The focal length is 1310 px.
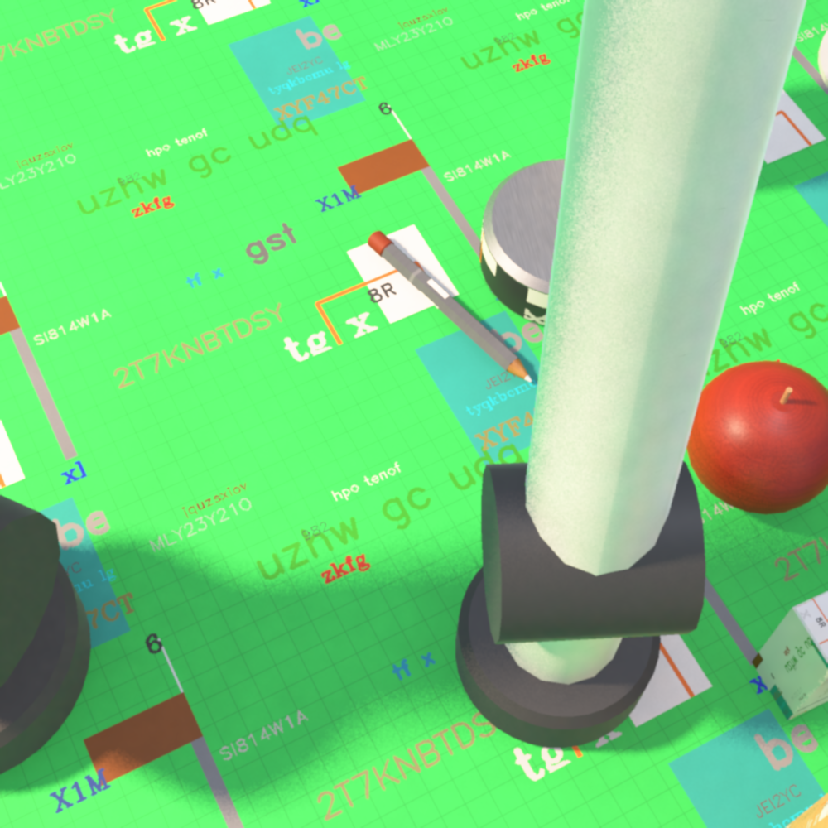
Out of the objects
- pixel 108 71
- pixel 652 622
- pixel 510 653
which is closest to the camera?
pixel 652 622

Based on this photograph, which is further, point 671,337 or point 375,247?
point 375,247

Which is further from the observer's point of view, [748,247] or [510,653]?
[748,247]

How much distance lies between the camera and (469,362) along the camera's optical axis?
0.640m

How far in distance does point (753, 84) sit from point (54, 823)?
402 mm

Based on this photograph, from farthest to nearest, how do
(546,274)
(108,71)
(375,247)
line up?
(108,71) > (375,247) > (546,274)

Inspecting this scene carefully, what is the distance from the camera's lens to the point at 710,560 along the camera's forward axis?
1.939 feet

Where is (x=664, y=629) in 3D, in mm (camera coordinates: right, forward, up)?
(87, 454, -75)

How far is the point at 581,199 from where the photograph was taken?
32.9 cm

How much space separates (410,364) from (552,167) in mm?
123

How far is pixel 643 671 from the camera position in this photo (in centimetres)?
52.9

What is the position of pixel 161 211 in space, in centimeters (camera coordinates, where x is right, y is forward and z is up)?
(-13.1, 68.1, 10.5)

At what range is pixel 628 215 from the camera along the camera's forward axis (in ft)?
1.050

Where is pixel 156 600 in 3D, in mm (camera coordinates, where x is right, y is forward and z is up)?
(-113, 576, -82)

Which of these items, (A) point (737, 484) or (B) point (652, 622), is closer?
(B) point (652, 622)

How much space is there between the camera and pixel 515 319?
653mm

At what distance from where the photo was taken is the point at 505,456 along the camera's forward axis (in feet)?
2.017

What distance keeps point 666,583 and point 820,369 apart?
245 millimetres

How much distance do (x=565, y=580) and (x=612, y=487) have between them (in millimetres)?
51

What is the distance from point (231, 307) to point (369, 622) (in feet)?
0.588

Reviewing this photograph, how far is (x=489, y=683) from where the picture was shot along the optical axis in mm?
525

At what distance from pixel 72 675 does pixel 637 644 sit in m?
0.230

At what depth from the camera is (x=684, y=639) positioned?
0.572 m
